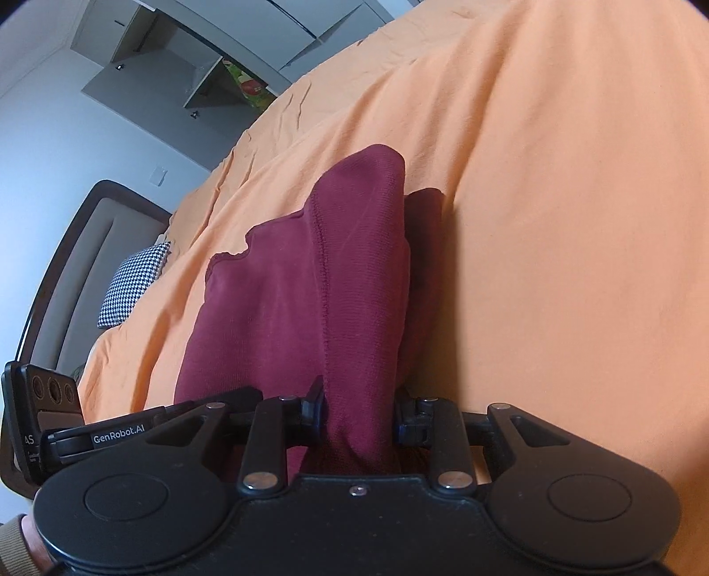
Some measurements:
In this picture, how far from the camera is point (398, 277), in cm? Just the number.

11.7

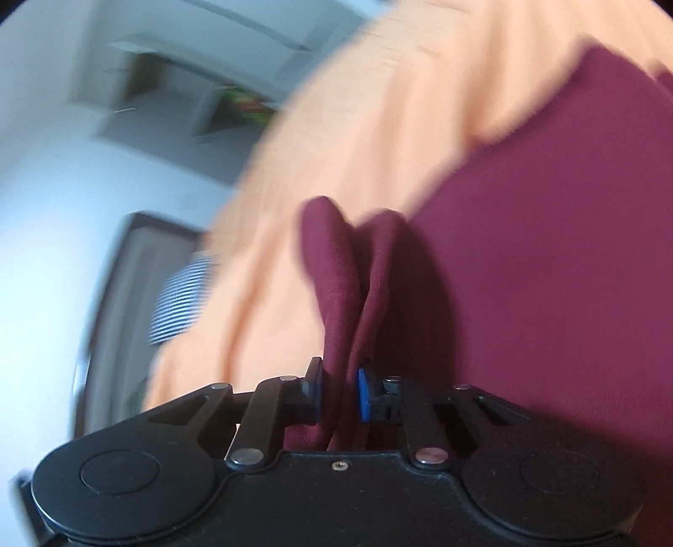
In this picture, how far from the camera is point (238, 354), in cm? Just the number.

44.3

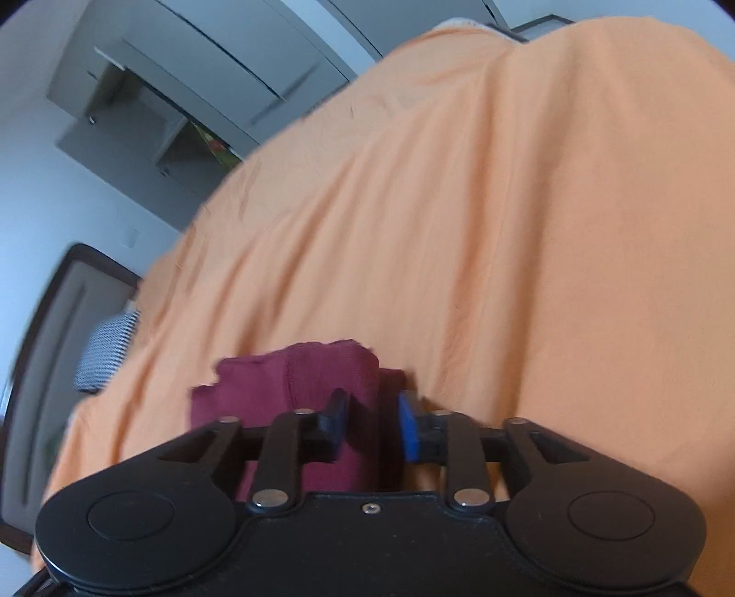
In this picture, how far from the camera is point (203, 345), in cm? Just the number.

37.7

